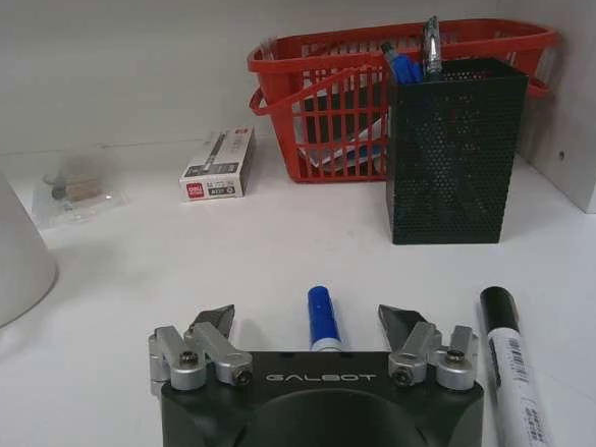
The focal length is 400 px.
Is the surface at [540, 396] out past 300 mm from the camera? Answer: no
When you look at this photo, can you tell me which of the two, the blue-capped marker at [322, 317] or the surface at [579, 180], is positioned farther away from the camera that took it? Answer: surface at [579, 180]
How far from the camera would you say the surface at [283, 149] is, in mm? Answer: 366
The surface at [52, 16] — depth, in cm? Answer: 46.5
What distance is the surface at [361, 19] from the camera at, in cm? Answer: 44.8
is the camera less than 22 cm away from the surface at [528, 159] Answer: no
